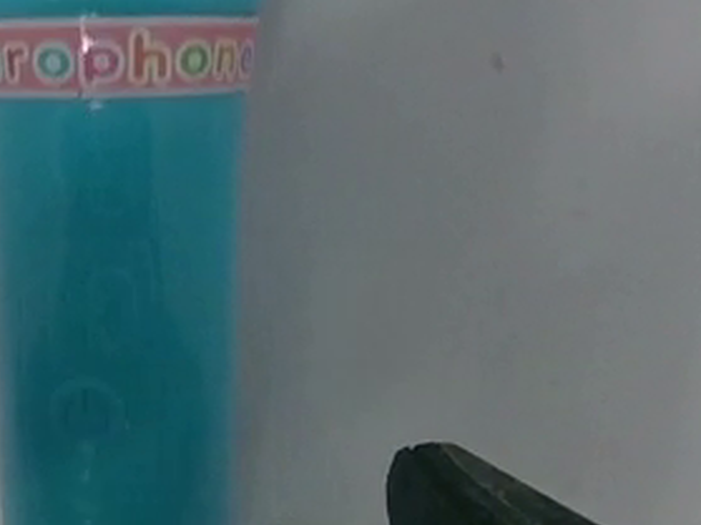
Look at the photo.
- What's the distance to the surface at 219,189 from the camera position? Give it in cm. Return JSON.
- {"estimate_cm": 13.5}
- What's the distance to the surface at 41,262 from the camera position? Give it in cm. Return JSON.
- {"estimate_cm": 12.9}
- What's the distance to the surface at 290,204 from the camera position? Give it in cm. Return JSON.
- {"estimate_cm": 16.8}
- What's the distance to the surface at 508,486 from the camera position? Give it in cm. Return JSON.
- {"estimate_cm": 12.4}
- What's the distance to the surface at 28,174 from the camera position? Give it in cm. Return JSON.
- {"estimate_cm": 12.8}
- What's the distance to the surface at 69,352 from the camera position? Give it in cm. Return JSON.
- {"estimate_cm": 13.0}
